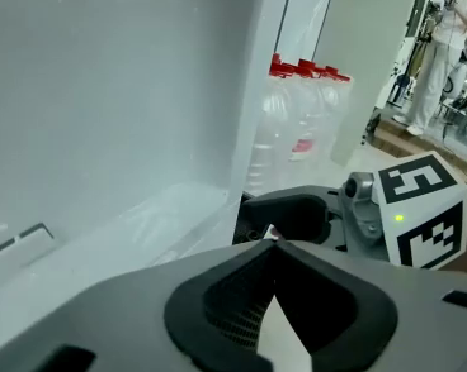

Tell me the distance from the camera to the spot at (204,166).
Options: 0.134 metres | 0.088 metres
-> 0.134 metres
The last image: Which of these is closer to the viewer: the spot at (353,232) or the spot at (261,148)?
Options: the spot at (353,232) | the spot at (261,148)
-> the spot at (353,232)
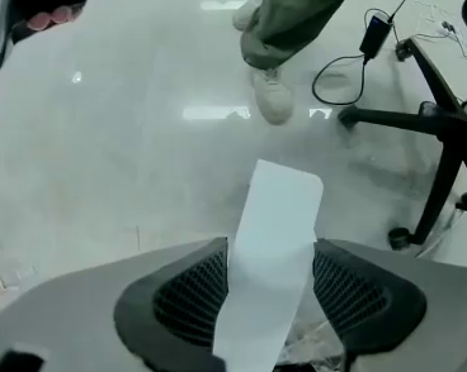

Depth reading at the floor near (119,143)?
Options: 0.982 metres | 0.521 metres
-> 0.521 metres
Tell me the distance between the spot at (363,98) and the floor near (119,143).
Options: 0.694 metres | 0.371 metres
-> 0.694 metres
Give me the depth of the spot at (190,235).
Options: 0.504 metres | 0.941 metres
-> 0.504 metres
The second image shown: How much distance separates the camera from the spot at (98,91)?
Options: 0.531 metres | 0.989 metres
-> 0.531 metres
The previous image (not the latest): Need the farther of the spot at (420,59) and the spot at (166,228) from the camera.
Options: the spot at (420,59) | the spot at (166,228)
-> the spot at (420,59)
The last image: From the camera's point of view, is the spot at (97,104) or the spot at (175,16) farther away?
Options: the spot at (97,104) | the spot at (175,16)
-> the spot at (97,104)
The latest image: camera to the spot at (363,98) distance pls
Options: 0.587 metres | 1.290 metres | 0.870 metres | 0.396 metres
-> 0.396 metres
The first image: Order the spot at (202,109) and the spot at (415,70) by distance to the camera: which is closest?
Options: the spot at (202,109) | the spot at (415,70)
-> the spot at (202,109)
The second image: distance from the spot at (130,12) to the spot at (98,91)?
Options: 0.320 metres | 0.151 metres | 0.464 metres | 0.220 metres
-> 0.320 metres
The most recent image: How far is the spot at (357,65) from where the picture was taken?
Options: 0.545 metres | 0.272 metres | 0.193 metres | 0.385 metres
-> 0.385 metres
